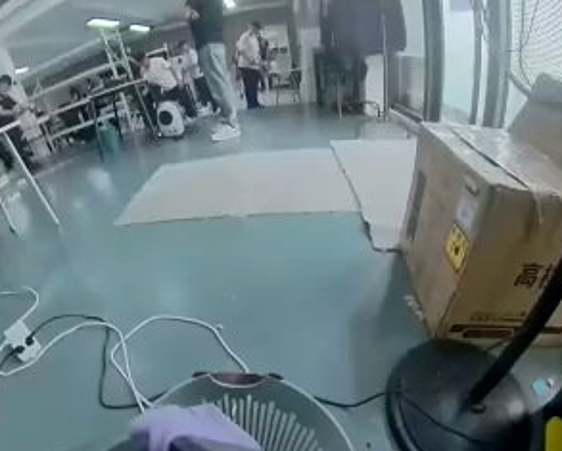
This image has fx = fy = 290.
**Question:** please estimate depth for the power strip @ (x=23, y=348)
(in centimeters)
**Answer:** Around 64.2 cm.

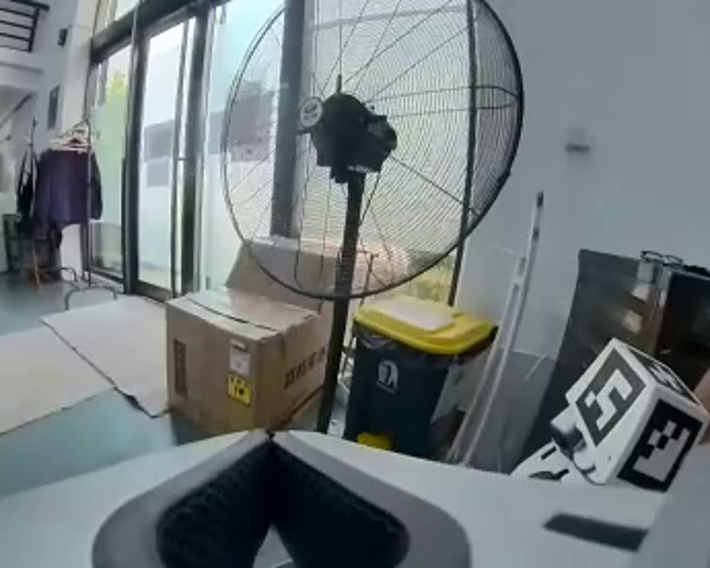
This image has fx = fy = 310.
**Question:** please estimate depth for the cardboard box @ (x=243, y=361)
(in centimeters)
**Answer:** Around 86.0 cm.

